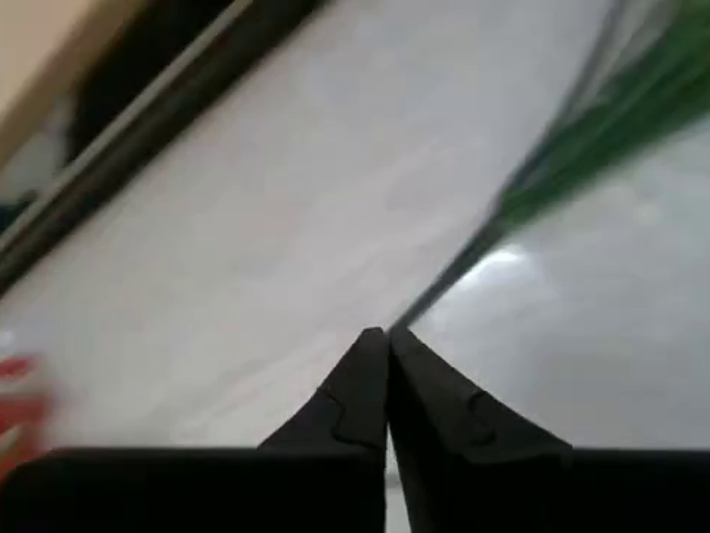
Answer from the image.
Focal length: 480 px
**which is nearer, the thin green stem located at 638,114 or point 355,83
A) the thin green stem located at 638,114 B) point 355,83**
A) the thin green stem located at 638,114

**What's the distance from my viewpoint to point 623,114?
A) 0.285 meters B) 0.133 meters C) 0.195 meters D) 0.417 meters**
C) 0.195 meters

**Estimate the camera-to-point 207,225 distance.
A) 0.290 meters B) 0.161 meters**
A) 0.290 meters

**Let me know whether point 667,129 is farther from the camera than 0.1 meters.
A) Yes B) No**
A) Yes

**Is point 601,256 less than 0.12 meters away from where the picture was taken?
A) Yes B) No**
B) No

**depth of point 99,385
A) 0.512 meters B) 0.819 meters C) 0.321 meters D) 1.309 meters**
C) 0.321 meters

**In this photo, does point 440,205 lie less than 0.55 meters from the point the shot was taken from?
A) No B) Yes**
B) Yes

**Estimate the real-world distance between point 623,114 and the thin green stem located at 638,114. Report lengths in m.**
0.005 meters

